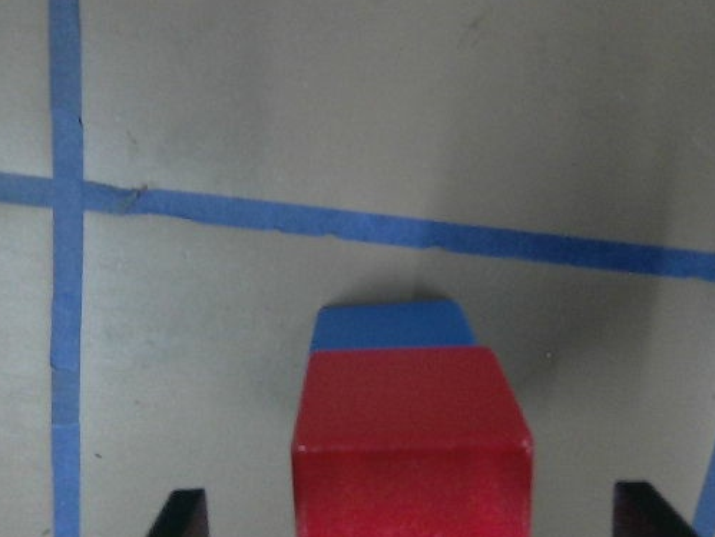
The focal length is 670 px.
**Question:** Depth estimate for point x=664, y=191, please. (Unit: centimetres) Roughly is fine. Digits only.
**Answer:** 21

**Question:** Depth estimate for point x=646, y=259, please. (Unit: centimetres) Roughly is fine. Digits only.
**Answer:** 22

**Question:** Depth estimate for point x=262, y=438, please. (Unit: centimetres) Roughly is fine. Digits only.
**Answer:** 24

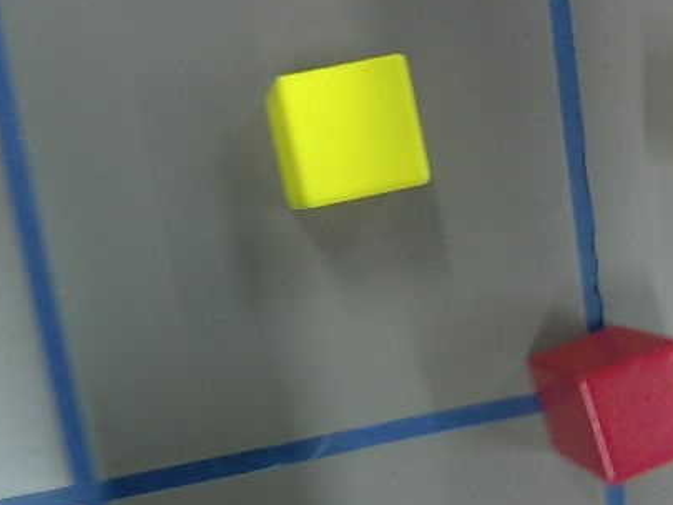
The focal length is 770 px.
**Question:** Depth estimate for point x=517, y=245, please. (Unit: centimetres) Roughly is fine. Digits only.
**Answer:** 36

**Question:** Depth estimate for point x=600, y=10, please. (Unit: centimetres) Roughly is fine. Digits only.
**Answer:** 36

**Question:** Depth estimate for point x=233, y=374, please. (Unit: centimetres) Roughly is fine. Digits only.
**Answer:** 33

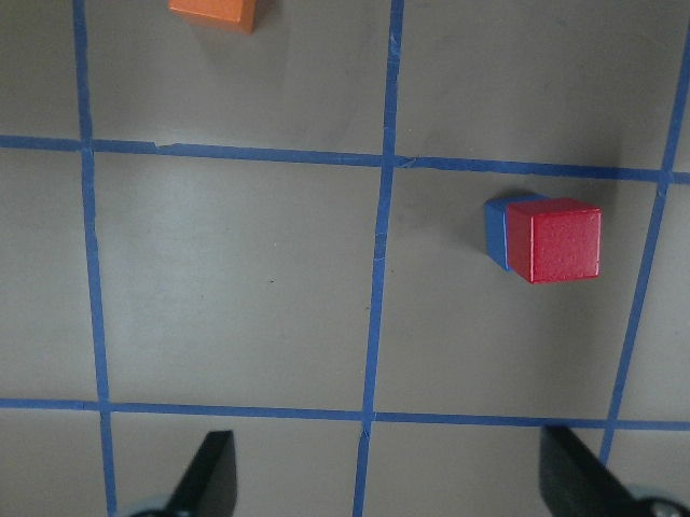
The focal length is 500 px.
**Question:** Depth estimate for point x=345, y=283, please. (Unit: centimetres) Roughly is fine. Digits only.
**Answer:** 44

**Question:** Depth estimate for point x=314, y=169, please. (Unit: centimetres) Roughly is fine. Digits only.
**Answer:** 42

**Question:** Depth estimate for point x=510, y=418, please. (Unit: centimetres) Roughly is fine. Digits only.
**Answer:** 48

